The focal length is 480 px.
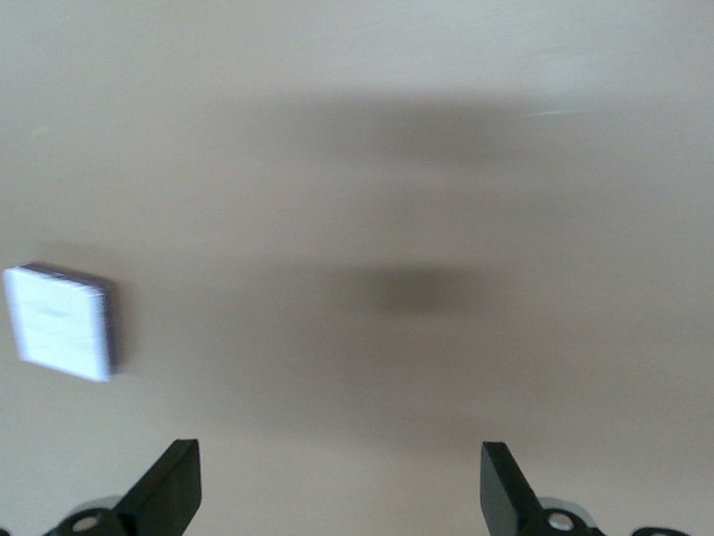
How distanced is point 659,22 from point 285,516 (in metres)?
0.449

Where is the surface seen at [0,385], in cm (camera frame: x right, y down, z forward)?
(-31.8, 10.5, 43.1)

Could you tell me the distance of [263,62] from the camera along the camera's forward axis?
0.276m

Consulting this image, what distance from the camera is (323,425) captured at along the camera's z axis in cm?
37.3

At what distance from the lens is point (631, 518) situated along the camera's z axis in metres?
0.350

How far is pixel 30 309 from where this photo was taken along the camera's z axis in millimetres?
369

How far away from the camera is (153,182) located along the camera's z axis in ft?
1.053

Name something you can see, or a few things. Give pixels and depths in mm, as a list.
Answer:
- pale lilac-white phone (60,322): 367 mm

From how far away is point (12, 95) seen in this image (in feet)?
1.038

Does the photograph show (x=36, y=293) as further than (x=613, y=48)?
Yes

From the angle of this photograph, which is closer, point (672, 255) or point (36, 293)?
point (672, 255)

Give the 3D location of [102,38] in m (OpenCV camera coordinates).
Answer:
(-0.153, -0.138, 0.290)

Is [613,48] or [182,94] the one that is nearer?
[613,48]

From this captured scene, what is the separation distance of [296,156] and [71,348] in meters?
0.241

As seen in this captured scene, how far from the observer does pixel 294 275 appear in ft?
1.070

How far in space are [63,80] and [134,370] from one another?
0.220 m

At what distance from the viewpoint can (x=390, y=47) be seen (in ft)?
0.849

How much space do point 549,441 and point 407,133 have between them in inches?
9.45
